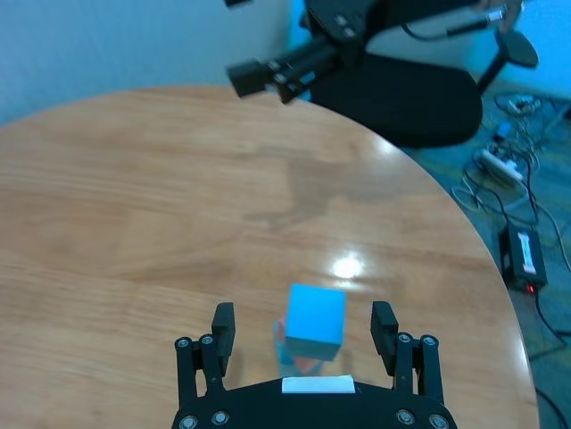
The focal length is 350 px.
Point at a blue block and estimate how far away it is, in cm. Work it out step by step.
Pixel: (316, 310)
Opposite edges: (287, 318), (342, 326)
Span in the image = sqrt((342 - 287)^2 + (326 - 318)^2) = 56 px
Real span ≈ 2.9 cm
Distance from the camera = focal length * real span / span in the image = 350 * 2.9 / 56 = 18.1 cm
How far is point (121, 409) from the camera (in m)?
0.23
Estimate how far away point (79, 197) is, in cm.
34.4
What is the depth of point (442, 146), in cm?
103.2
